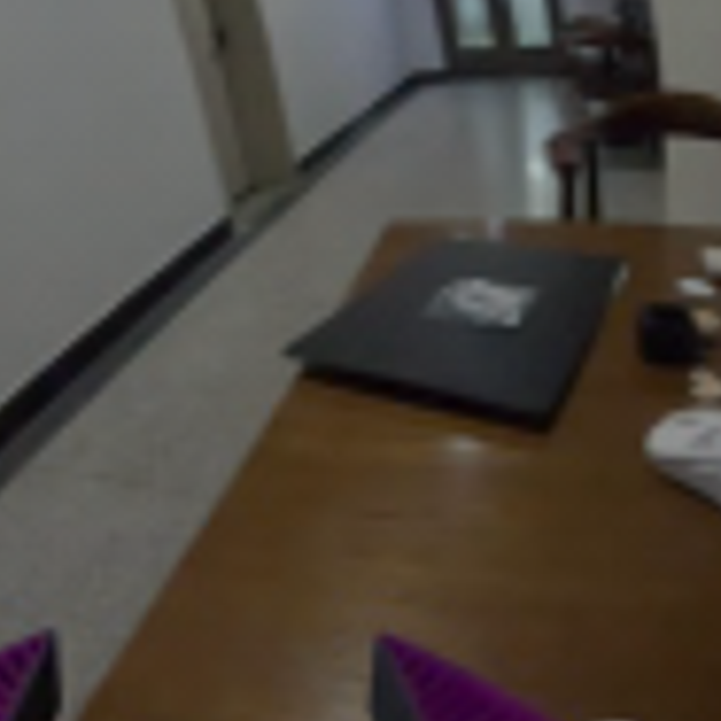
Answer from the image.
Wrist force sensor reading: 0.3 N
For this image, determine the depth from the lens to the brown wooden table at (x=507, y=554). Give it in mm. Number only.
374
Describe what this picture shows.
A wooden table in a hallway holds a flat dark object with a pale patch on top and some small items at the right, with purple gripper fingers at the bottom edge.
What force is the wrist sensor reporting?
The wrist sensor is reporting a force of 0.3 N.
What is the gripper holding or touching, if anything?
Nothing
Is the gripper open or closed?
Open
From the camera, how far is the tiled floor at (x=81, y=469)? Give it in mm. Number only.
1839
